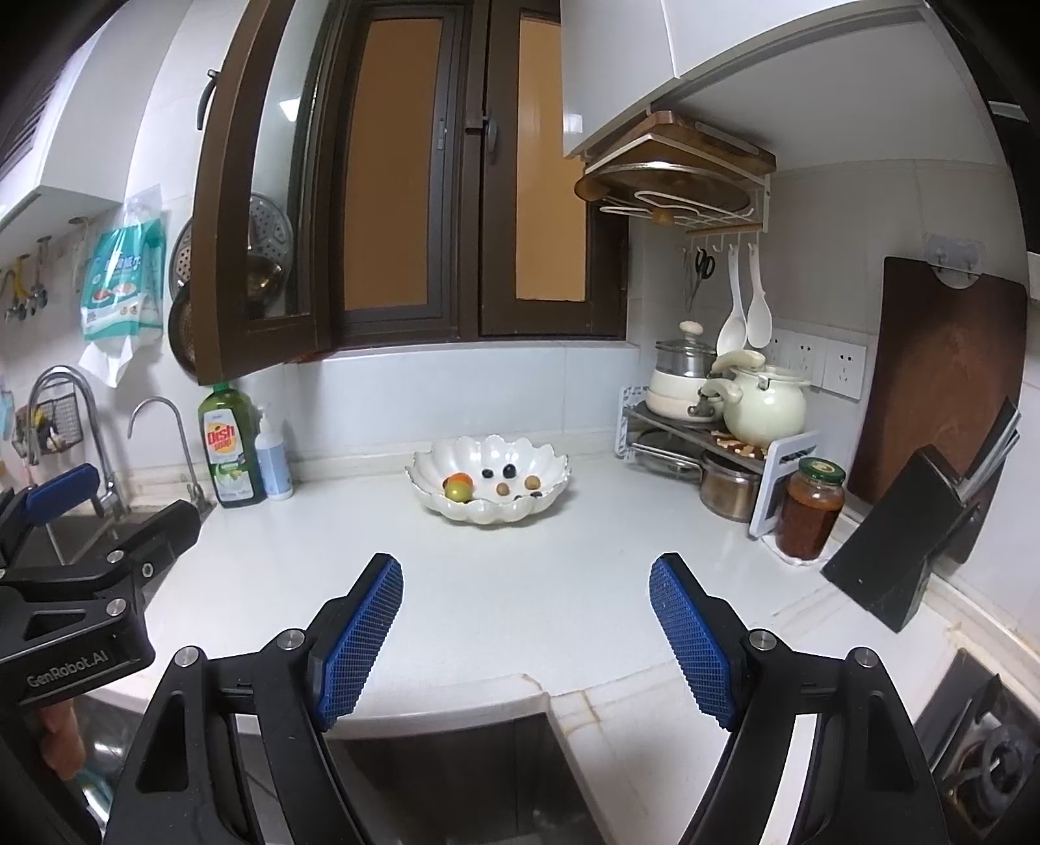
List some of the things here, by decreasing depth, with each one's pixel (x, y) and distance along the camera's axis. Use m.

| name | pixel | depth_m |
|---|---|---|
| white scalloped bowl | [498, 468] | 0.797 |
| white spoon | [732, 335] | 0.659 |
| stainless steel pot | [729, 490] | 0.624 |
| white spoon | [758, 320] | 0.599 |
| green dish soap bottle | [228, 433] | 0.587 |
| glass jar | [814, 499] | 0.471 |
| brown cutting board | [665, 124] | 0.398 |

